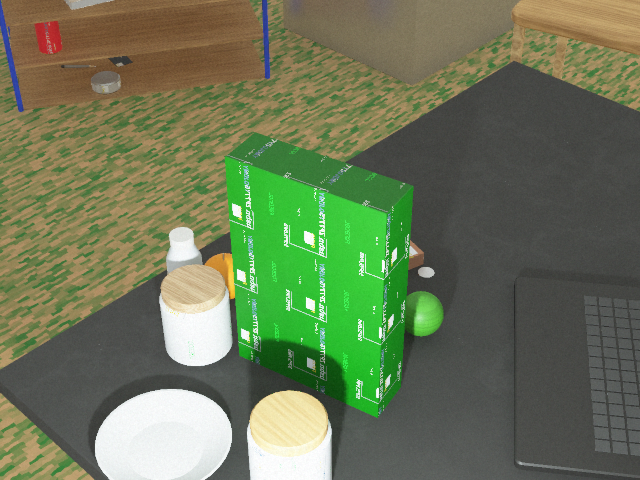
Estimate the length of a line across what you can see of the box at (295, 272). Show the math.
Physical size ≈ 20.7 cm
Endpoints: (233, 269), (407, 280)
Apparent size = sqrt((407 - 233)^2 + (280 - 269)^2) = 174 px
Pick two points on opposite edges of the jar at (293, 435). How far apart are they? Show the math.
Physical size ≈ 8.5 cm
Endpoints: (247, 435), (330, 435)
Apparent size = 330 - 247 = 83 px
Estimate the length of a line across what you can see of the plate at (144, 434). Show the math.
Physical size ≈ 15.1 cm
Endpoints: (97, 434), (231, 434)
Apparent size = 231 - 97 = 134 px
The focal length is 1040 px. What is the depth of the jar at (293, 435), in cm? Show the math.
Depth = focal length * physical size / apparent size = 1040 * 8.5 / 83 = 106.5 cm
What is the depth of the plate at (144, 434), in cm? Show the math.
Depth = focal length * physical size / apparent size = 1040 * 15.1 / 134 = 117.2 cm
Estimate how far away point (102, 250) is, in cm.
248.7
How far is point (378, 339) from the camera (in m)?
1.134
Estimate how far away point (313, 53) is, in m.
3.254
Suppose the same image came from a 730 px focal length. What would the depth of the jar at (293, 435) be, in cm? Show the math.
Depth = focal length * physical size / apparent size = 730 * 8.5 / 83 = 74.8 cm
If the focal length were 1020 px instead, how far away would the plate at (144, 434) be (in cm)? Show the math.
Depth = focal length * physical size / apparent size = 1020 * 15.1 / 134 = 114.9 cm
